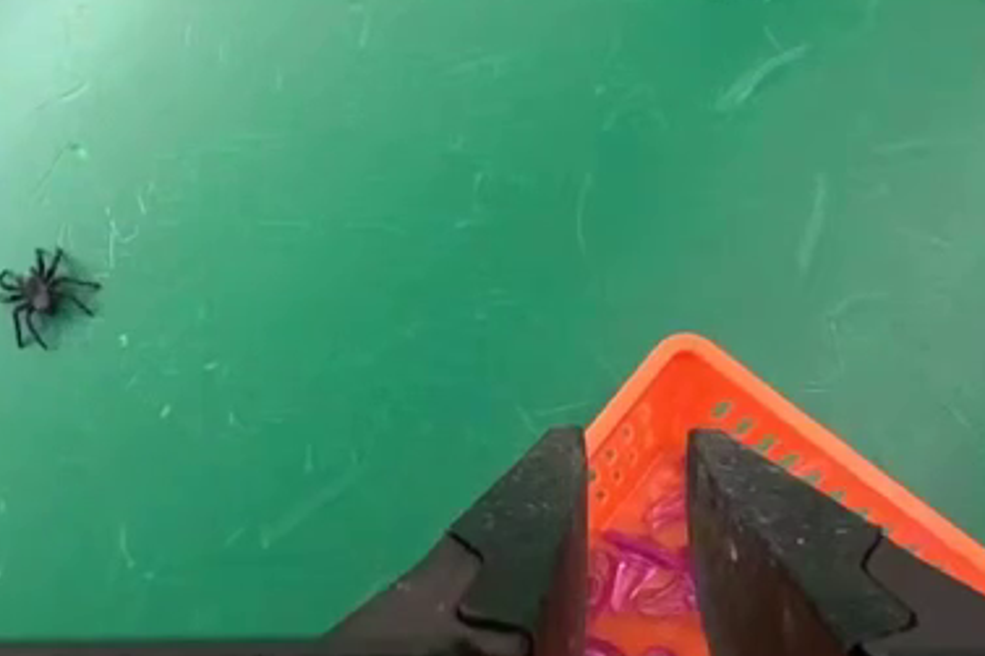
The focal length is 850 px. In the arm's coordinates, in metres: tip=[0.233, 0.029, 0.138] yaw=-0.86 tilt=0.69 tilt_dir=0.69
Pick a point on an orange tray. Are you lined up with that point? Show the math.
Orange tray: pixel (691, 388)
Spot straight below the gripper: (593, 546)
Error right in the image ~ 0.024 m
Error up in the image ~ 0.035 m
Image right, in the arm's axes = (cos(yaw), sin(yaw)) = (cos(-0.86), sin(-0.86)) = (0.652, -0.758)
Image up, in the arm's axes = (-sin(yaw), cos(yaw)) = (0.758, 0.652)
Move = error right * image right + error up * image up = 0.024 * (0.652, -0.758) + 0.035 * (0.758, 0.652) = (0.042, 0.005) m
Target = tip + move = (0.233, 0.029) + (0.042, 0.005) = (0.275, 0.034) m
Length of the move = sqrt(0.042**2 + 0.005**2) = 0.042 m
Lined up (within 0.02 m)? 0.042 >= 0.02, so no
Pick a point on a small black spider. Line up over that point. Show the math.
Small black spider: pixel (35, 291)
Spot straight below the gripper: (593, 546)
Error right in the image ~ -0.181 m
Error up in the image ~ 0.081 m
Image right, in the arm's axes = (cos(yaw), sin(yaw)) = (cos(-0.86), sin(-0.86)) = (0.652, -0.758)
Image up, in the arm's axes = (-sin(yaw), cos(yaw)) = (0.758, 0.652)
Move = error right * image right + error up * image up = -0.181 * (0.652, -0.758) + 0.081 * (0.758, 0.652) = (-0.057, 0.190) m
Target = tip + move = (0.233, 0.029) + (-0.057, 0.190) = (0.176, 0.219) m
Length of the move = sqrt((-0.057)**2 + 0.190**2) = 0.198 m
Lined up before the move (within 0.02 m)? 0.198 >= 0.02, so no
